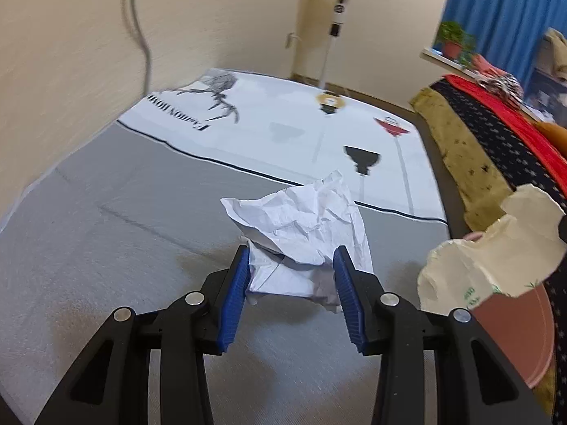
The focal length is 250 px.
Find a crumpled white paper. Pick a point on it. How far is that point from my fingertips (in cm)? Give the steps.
Where the fingertips would meet: at (292, 254), depth ≈ 13.1 cm
Crumpled white paper: at (305, 237), depth ≈ 13.1 cm
Ahead = object depth − fingertip depth = 13.1 − 13.1 = 0.0 cm
Right of the fingertips ≈ 0.7 cm
Down from the fingertips ≈ -0.9 cm
Straight-line distance = √(ahead² + right² + down²) = √(0.0² + 0.7² + (-0.9)²) = 1.1 cm
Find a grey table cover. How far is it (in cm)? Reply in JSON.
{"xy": [90, 249], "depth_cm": 16.3}
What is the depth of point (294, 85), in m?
0.51
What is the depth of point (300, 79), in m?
1.42
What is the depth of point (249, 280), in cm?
10.9
